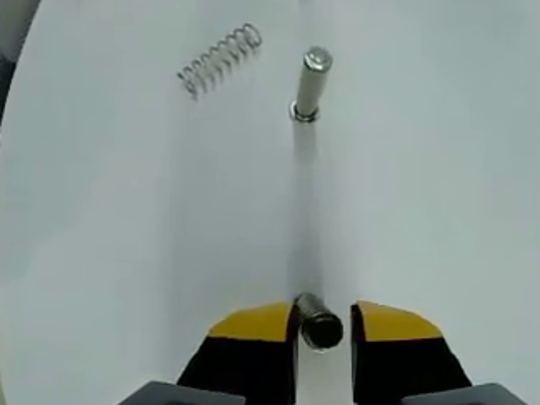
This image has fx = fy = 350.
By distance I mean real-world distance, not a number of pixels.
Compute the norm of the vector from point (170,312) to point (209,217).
They're about 5.4 centimetres apart.

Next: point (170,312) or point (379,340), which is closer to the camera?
The nearer one is point (379,340).

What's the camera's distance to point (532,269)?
Maybe 17.4 centimetres.

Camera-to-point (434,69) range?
It's about 19.5 centimetres away.

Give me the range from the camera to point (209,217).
Point (209,217) sits about 17.9 centimetres away.

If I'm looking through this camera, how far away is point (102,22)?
It's about 19.9 centimetres away.

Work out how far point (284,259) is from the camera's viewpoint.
It's about 17.6 centimetres away.

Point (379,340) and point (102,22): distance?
roughly 24.0 centimetres

